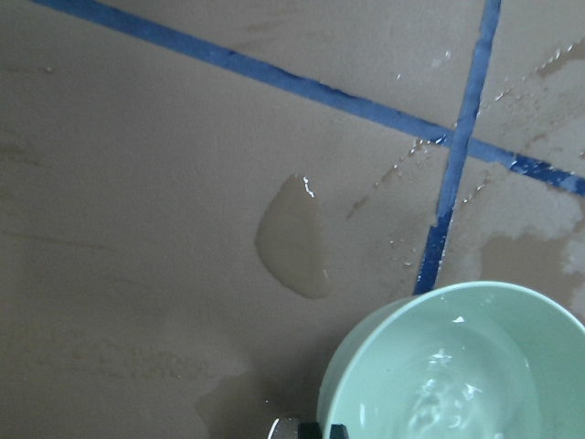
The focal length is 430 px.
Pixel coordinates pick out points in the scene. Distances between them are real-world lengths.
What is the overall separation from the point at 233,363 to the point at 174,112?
0.392 feet

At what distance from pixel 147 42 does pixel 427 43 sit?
0.140m

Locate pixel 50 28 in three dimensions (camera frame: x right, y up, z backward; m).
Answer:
(-0.108, 0.086, -0.188)

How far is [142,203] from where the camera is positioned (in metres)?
0.193

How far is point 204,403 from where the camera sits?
7.66 inches

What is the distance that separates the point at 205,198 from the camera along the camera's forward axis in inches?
7.80

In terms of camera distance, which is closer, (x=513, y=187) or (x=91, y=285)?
(x=91, y=285)

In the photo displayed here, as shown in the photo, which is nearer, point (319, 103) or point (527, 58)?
point (319, 103)

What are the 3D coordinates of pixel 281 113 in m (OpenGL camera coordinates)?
(-0.005, 0.052, -0.206)

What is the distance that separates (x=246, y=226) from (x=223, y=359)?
6.3 cm

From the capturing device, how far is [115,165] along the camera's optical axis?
0.191 meters

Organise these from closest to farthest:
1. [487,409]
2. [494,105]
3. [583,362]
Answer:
[583,362], [487,409], [494,105]

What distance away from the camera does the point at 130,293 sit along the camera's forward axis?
0.191 m

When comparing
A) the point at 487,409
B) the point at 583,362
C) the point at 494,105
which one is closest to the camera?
the point at 583,362

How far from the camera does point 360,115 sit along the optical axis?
0.700 feet

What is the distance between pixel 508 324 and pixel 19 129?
0.234 metres

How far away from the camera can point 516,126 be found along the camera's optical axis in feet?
0.752

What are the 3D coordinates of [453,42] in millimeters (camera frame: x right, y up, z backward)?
(85, 95, -224)

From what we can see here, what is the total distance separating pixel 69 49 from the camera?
190 millimetres

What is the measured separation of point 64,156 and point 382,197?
0.489 feet

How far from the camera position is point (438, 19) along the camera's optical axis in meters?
0.223

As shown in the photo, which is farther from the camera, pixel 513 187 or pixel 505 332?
pixel 513 187

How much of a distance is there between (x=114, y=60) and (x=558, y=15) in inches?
9.36
